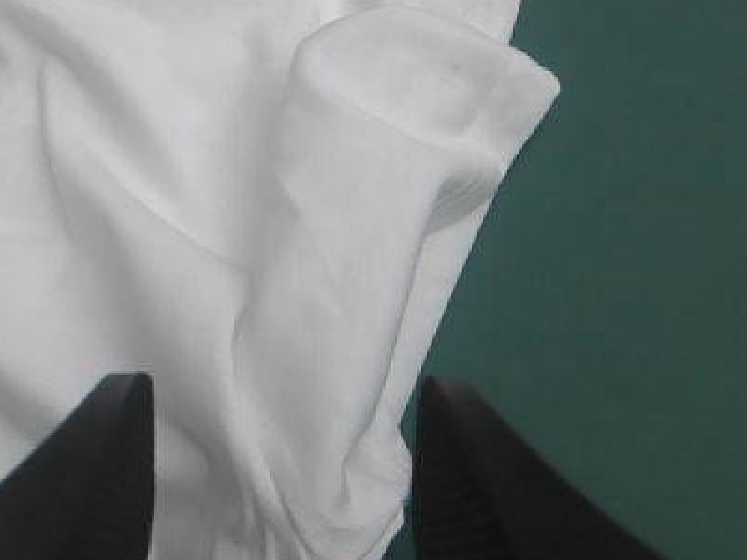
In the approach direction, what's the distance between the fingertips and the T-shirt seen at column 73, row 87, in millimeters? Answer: 233
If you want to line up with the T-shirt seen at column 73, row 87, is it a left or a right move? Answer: left
